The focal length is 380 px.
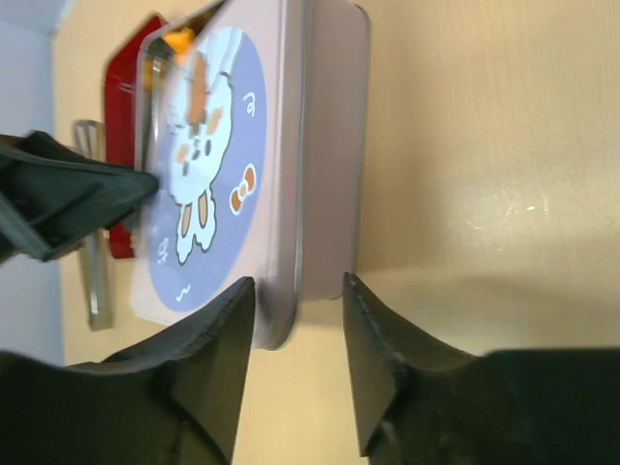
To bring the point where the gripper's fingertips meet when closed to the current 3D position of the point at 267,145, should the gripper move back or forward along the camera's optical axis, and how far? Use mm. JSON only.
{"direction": "forward", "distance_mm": 21}

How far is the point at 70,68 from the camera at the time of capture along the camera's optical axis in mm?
608

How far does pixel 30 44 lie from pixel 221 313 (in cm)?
89.0

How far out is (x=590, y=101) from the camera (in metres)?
0.150

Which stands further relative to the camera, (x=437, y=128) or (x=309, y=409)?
(x=309, y=409)

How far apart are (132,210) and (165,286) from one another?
0.092 m

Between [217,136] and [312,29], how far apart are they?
7.4cm

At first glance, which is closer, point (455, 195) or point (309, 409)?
point (455, 195)

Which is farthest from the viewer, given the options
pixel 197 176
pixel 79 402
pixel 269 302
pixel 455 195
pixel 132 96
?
pixel 132 96

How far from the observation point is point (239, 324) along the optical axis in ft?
0.317

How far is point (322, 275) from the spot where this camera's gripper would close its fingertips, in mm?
47

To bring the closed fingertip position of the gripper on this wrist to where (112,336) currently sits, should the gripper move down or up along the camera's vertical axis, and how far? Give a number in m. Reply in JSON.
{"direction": "down", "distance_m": 0.109}

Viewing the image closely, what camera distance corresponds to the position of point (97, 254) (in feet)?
1.659

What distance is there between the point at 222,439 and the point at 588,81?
0.590 feet

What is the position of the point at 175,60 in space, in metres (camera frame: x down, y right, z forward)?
(-0.127, -0.099, 0.277)

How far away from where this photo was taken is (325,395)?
24.4 cm

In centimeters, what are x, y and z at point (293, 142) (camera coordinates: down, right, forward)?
(-4.0, -0.8, 16.6)

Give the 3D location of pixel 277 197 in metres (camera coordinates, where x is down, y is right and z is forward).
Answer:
(-0.016, -0.014, 0.160)

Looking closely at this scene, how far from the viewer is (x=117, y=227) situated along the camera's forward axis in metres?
0.456

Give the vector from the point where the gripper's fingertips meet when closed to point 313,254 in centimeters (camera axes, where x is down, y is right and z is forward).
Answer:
(-1.0, 0.6, 3.9)

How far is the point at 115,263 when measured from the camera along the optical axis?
47.1cm

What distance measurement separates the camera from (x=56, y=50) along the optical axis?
0.663m

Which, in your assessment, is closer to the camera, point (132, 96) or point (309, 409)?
point (309, 409)

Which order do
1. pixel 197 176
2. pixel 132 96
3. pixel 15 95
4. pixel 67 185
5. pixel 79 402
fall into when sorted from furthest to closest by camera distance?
pixel 15 95
pixel 132 96
pixel 67 185
pixel 197 176
pixel 79 402

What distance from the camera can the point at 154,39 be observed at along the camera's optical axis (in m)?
0.285

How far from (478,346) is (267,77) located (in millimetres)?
159

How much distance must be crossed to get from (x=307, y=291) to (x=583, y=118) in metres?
0.138
